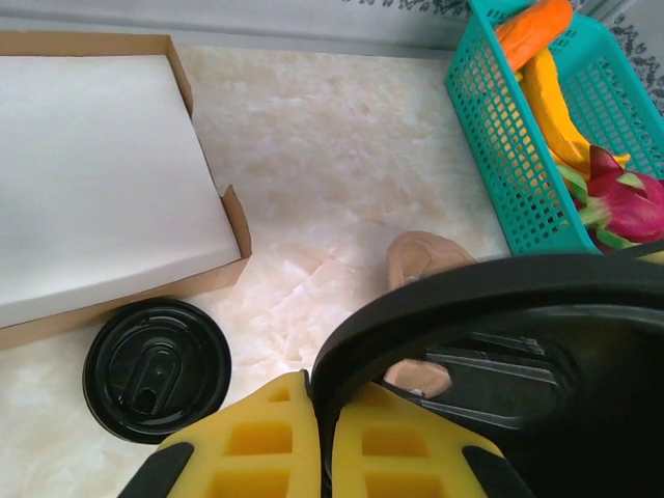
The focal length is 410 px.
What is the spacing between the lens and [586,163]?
19.62 inches

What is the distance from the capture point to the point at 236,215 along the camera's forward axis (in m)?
0.302

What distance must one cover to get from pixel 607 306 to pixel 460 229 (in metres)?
0.414

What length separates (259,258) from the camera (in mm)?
350

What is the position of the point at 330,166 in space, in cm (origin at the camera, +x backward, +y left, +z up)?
(-41.9, -0.5, 8.8)

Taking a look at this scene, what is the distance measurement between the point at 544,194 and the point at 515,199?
0.044 m

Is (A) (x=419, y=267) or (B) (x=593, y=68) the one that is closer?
(A) (x=419, y=267)

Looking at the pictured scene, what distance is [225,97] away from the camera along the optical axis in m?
0.403

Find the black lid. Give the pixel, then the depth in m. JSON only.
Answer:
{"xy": [158, 356], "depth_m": 0.272}

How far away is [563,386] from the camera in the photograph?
0.316 ft

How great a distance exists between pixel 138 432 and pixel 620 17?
82.1 cm

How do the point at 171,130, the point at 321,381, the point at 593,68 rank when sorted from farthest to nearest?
1. the point at 593,68
2. the point at 171,130
3. the point at 321,381

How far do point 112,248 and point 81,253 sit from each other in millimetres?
19

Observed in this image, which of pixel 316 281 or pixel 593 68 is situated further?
pixel 593 68

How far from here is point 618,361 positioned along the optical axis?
0.281 ft

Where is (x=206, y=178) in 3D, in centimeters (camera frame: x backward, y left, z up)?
(-31.6, 9.1, 5.7)

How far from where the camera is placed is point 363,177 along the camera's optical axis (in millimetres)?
430

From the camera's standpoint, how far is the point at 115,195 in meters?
0.285
